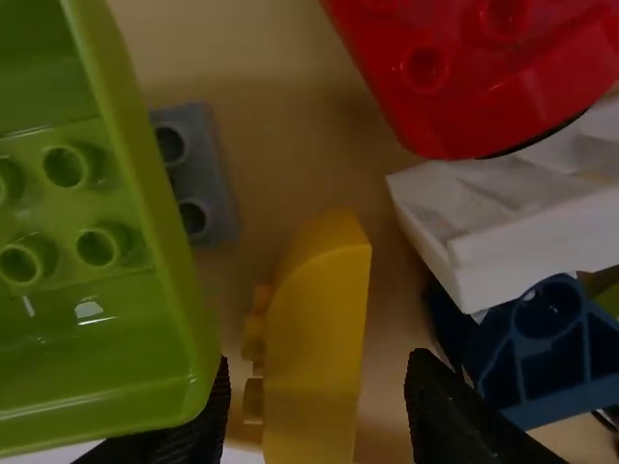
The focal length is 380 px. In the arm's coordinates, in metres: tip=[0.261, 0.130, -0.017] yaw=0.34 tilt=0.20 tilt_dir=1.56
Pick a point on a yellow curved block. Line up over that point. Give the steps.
Yellow curved block: pixel (320, 339)
Where the gripper would land: (319, 372)
Error right in the picture ≈ -0.001 m
Error up in the picture ≈ 0.016 m
Picture right, in the arm's axes = (cos(yaw), sin(yaw)) = (cos(0.34), sin(0.34)) = (0.943, 0.333)
Picture up, in the arm's axes = (-sin(yaw), cos(yaw)) = (-0.333, 0.943)
Move = error right × picture right + error up × picture up = -0.001 × (0.943, 0.333) + 0.016 × (-0.333, 0.943) = (-0.006, 0.015) m
Target = tip + move = (0.261, 0.130) + (-0.006, 0.015) = (0.255, 0.145) m
Length of the move = √((-0.006)² + 0.015²) = 0.016 m
Lined up before moving (within 0.02 m)? 0.016 < 0.02, so yes
